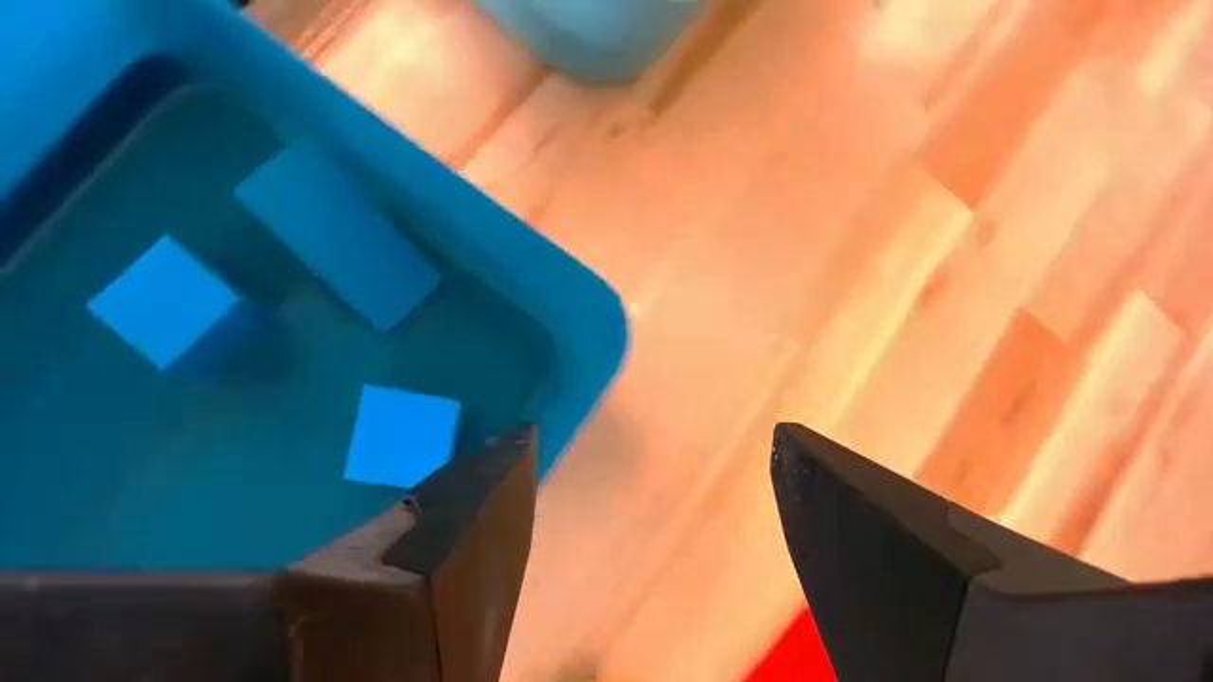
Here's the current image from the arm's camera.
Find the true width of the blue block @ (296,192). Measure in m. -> approximately 0.029 m
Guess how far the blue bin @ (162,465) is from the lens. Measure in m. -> approximately 0.203 m
